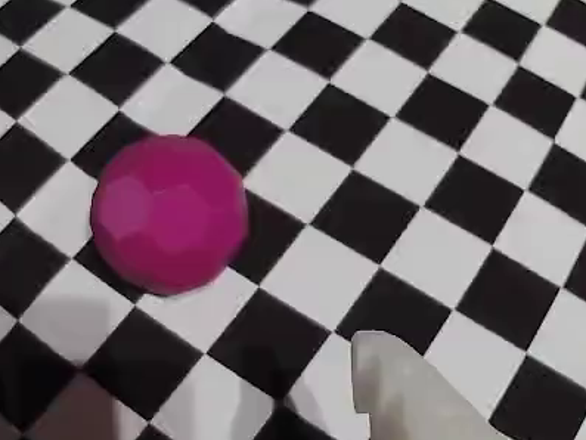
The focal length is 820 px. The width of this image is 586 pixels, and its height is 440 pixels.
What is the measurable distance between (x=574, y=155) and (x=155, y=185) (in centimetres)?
11.4

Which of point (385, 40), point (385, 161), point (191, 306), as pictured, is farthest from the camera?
point (385, 40)

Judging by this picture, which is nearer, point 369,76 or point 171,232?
point 171,232

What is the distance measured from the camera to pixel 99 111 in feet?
0.690

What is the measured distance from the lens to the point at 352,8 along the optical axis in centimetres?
23.3

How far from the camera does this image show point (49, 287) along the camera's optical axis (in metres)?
0.184

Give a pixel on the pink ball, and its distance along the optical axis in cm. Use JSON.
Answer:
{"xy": [170, 213], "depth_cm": 16.1}

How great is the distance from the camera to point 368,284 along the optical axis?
18.6 centimetres

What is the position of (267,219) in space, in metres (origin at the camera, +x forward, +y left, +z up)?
(0.195, 0.006, 0.000)

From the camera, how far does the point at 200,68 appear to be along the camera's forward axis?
0.718 feet

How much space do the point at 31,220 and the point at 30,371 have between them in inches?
1.57

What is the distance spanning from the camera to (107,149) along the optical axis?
0.204 m

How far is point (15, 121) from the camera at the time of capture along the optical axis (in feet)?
0.680

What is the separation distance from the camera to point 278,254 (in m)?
0.190

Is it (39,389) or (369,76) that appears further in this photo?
(369,76)

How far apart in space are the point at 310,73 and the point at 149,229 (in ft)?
0.259

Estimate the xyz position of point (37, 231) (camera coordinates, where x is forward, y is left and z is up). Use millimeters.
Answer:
(191, 63, -3)
